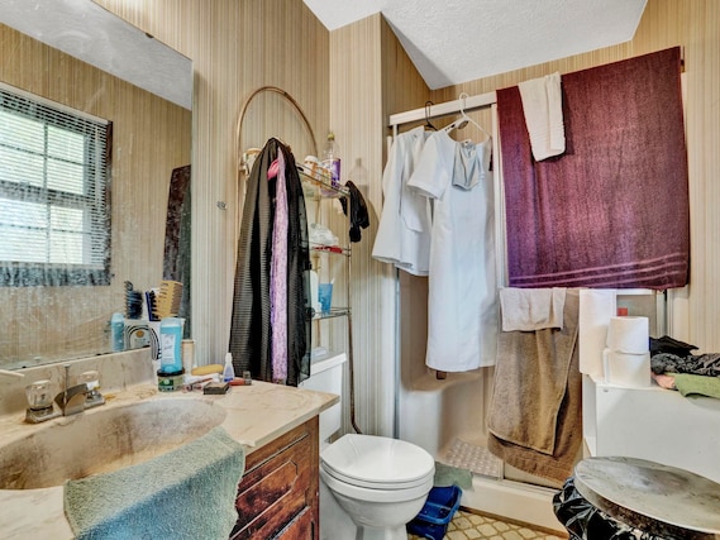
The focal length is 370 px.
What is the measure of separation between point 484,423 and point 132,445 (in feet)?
7.10

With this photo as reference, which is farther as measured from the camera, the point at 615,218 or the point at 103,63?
the point at 615,218

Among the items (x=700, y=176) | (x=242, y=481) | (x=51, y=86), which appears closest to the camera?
(x=242, y=481)

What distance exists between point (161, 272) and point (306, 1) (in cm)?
166

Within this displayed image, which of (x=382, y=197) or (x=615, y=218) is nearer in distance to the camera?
(x=615, y=218)

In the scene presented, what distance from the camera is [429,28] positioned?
6.93 ft

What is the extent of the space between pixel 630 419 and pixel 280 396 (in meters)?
1.11

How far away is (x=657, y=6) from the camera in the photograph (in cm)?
181

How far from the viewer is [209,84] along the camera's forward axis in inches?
52.0

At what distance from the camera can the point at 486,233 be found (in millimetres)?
1978

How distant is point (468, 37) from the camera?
2.17 metres

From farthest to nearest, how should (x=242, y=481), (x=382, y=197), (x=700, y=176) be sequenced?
(x=382, y=197) > (x=700, y=176) > (x=242, y=481)

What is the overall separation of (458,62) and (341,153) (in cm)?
104

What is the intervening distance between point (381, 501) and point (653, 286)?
139 cm

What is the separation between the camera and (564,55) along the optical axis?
7.87ft

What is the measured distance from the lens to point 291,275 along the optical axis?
51.4 inches

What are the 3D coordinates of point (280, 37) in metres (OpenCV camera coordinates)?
(-0.38, -1.10, 1.73)

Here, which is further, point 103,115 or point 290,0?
point 290,0

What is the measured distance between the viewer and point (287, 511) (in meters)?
0.83

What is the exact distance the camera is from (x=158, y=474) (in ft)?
1.85

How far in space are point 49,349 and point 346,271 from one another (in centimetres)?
136

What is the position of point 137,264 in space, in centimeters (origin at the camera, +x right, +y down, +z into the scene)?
(-66, -1, 107)

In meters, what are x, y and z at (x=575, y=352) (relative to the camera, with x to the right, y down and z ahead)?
(0.94, 0.36, 1.67)
